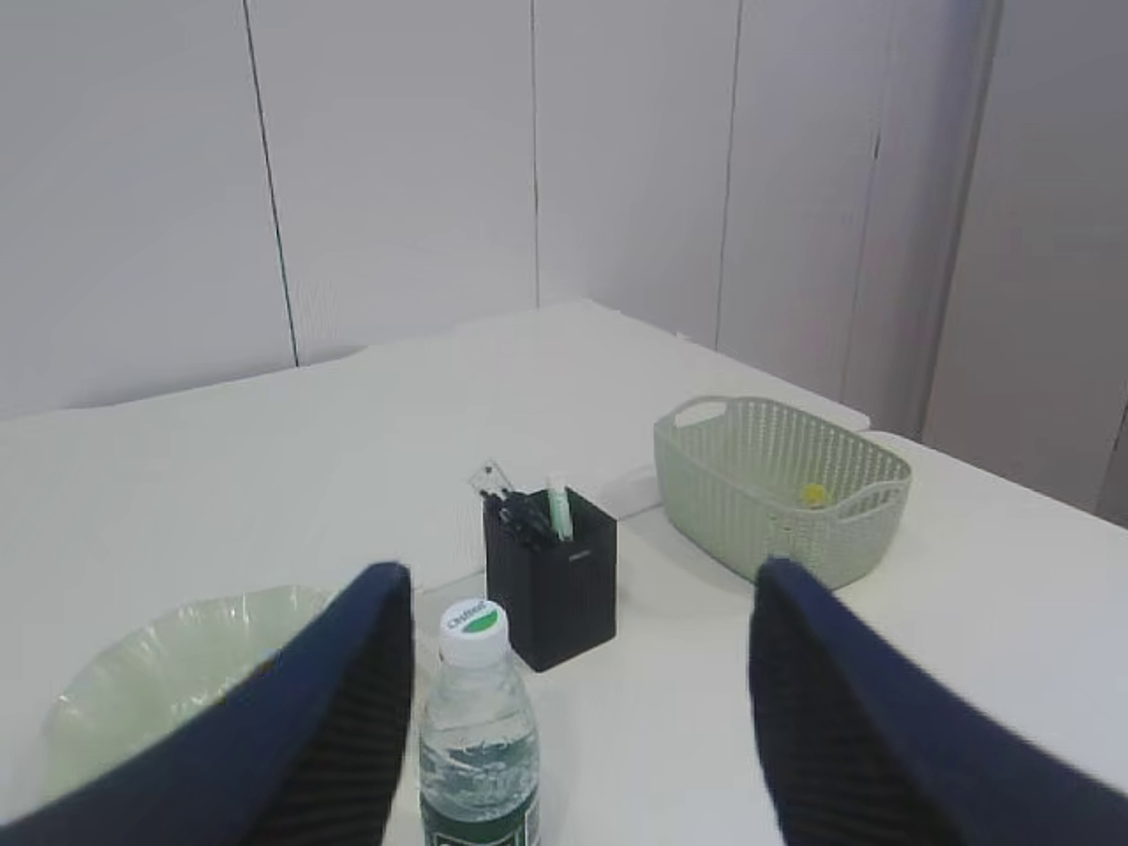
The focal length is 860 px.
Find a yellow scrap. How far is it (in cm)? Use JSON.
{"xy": [813, 494], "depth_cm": 80.6}
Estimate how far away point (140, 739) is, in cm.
55.8
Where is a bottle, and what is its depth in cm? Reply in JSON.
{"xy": [476, 739], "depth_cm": 41.2}
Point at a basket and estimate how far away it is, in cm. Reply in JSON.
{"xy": [776, 483], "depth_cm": 85.6}
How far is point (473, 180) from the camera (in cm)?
126.7
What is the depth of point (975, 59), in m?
1.756
